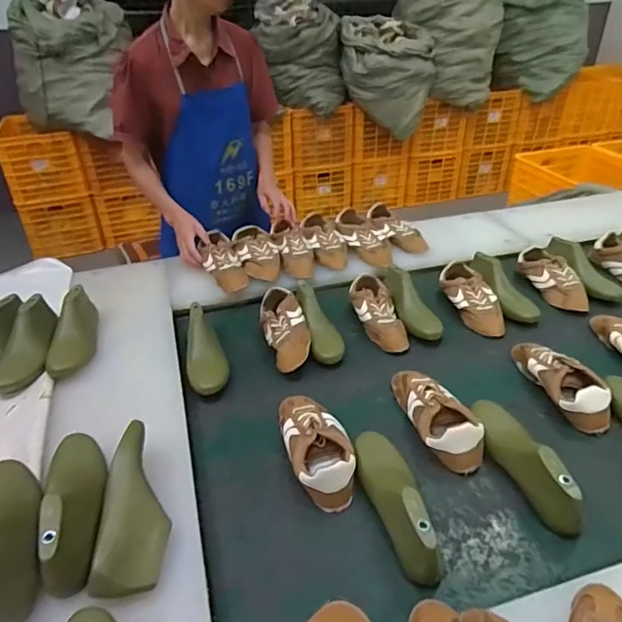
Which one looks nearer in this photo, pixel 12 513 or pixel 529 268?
pixel 12 513

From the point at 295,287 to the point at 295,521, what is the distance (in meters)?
0.595

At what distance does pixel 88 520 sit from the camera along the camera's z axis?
67.2 centimetres

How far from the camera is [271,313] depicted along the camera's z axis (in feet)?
3.718

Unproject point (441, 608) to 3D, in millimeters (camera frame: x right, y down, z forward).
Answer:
(154, 350, 594)

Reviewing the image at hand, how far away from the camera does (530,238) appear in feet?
4.733

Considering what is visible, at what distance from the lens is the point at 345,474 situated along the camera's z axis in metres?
0.790

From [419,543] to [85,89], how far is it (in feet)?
8.786

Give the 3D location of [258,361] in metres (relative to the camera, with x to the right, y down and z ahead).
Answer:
(-0.112, 0.107, 1.074)

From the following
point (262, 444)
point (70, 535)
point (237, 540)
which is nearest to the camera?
point (70, 535)

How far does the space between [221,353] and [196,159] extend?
570mm

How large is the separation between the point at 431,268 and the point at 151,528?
38.68 inches

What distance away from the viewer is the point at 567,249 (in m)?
1.333

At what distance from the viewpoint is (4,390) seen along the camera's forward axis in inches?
36.74

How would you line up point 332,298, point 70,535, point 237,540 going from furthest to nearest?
point 332,298, point 237,540, point 70,535

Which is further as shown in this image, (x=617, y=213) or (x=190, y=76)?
(x=617, y=213)

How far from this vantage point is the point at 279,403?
38.51 inches

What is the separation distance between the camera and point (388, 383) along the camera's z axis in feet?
3.356

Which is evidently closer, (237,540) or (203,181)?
(237,540)

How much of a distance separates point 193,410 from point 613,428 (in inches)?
30.32

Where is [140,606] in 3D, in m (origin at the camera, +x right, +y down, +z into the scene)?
(-0.208, 0.362, 0.617)

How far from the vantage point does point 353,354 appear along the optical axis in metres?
1.110

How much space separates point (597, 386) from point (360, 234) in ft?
2.368
